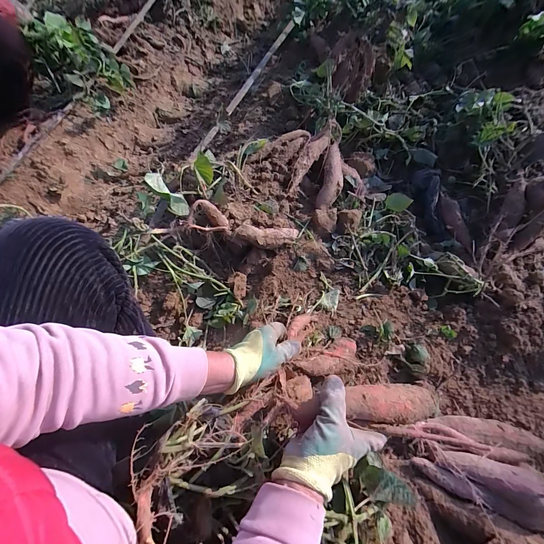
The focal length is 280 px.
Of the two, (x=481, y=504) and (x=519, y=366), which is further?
(x=519, y=366)

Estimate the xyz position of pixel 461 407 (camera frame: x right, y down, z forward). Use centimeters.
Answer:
(37.7, 26.9, 55.7)

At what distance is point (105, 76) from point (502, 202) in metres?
1.343

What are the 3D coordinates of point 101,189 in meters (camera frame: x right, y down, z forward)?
(-0.621, -0.303, 1.027)

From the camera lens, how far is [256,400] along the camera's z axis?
1.291 feet

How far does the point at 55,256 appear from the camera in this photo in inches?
12.48

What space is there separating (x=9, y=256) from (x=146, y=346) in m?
0.176

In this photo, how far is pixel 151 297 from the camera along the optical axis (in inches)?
25.82

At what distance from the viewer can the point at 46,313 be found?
0.310 m

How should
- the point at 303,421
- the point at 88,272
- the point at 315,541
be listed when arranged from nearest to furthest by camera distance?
the point at 315,541
the point at 88,272
the point at 303,421

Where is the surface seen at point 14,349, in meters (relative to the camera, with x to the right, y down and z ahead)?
(-0.224, 0.067, 0.244)

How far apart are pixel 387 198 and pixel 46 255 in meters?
0.778

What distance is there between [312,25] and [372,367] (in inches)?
57.04

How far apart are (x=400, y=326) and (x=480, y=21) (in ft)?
3.767

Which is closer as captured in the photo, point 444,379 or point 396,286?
point 444,379

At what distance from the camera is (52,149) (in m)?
0.927

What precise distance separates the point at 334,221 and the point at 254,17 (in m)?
1.489

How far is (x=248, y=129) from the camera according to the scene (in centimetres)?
92.7

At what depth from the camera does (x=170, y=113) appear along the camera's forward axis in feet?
3.884

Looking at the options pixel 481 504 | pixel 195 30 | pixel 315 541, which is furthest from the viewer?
pixel 195 30

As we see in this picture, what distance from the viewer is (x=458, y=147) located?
2.683 feet

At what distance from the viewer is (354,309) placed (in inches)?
24.73
